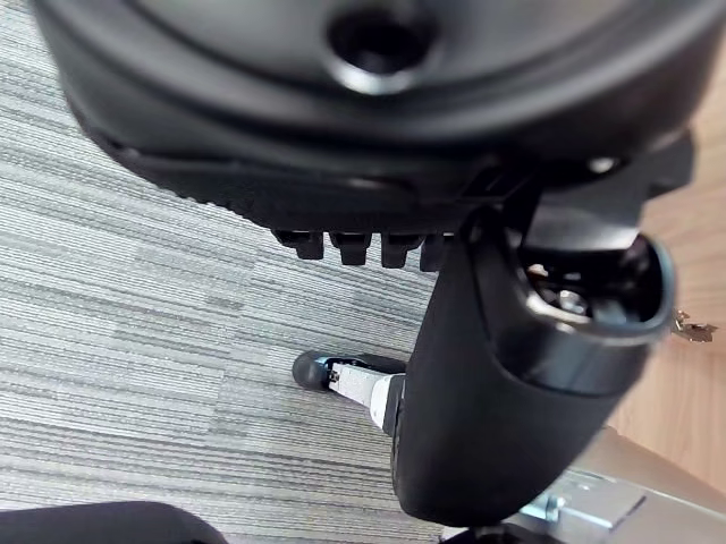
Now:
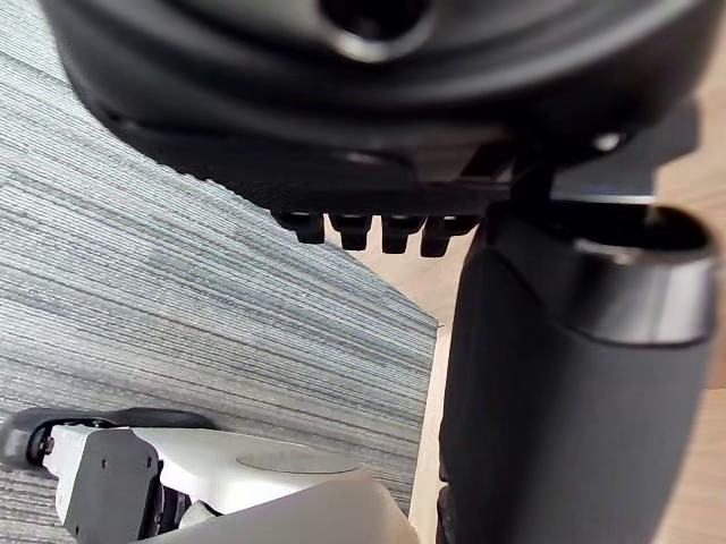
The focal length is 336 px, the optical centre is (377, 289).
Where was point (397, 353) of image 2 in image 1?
hidden
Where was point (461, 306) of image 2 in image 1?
on the gripper
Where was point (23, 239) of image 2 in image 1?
[278, 301]
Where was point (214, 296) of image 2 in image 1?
[402, 321]
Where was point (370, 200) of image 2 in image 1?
on the gripper
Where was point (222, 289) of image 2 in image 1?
[406, 314]
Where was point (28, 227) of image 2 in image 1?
[278, 290]
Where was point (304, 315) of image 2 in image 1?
hidden
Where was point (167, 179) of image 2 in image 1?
hidden
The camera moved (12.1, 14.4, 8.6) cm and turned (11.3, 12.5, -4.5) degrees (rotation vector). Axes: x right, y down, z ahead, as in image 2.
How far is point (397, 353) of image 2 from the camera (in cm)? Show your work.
In image 1: hidden, so can't triangulate
Depth by eye ≈ 53.3 cm
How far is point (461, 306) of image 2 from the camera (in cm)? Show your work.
In image 1: it moves with the camera, so can't triangulate
Depth by eye ≈ 6.3 cm
